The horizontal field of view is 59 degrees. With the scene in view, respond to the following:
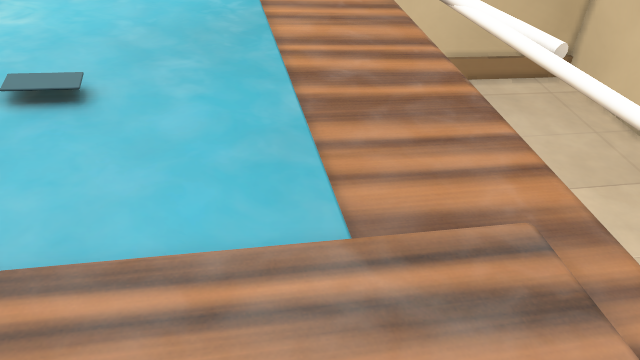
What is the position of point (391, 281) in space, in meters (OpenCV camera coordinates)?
(0.033, 0.048, 0.264)

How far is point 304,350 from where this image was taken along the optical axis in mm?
229

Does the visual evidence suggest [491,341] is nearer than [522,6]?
Yes

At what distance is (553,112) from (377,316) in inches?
81.02

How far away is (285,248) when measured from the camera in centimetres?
27.6

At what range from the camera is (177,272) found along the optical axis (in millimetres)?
258

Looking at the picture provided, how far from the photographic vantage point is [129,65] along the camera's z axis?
458 millimetres

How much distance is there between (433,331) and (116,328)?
13.2 cm

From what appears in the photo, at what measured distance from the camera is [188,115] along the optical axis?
15.82 inches

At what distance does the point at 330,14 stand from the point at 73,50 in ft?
0.87

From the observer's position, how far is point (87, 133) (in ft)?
1.22

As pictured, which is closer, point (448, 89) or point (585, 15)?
point (448, 89)

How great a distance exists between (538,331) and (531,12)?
2.17 meters

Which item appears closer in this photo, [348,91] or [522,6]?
[348,91]

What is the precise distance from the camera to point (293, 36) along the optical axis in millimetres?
550

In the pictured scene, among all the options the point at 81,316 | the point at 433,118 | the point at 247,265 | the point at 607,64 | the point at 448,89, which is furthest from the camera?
the point at 607,64

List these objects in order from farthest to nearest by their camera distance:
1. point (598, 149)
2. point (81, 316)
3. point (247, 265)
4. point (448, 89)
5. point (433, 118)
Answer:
point (598, 149)
point (448, 89)
point (433, 118)
point (247, 265)
point (81, 316)

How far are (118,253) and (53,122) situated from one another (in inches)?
5.66

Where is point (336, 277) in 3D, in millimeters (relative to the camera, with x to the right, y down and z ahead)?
(8, 46, 263)

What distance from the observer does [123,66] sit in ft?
1.50

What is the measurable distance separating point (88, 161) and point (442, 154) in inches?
9.26

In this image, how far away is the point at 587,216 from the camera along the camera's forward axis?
35.3 cm

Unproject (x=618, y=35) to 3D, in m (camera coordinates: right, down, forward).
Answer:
(1.096, -0.530, 2.067)
